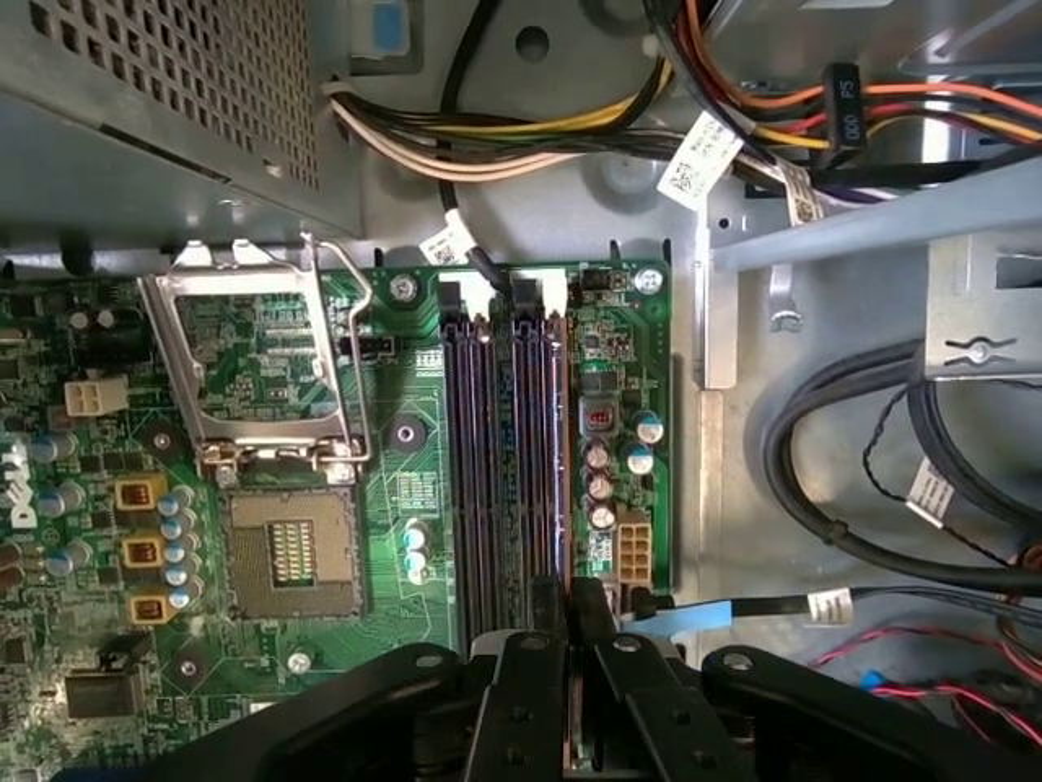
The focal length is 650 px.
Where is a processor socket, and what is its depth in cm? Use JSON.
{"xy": [295, 556], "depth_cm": 20.0}
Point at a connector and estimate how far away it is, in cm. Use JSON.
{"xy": [634, 553], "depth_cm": 19.0}
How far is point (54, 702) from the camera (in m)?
0.209
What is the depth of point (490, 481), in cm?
19.3
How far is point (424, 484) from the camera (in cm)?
19.8
